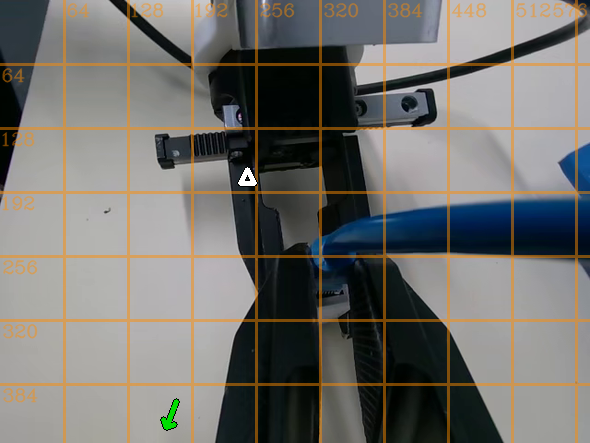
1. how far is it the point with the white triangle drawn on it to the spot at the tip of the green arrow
~0.094 meters
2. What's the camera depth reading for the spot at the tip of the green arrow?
~0.129 meters
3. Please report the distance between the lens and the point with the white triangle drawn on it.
~0.126 meters
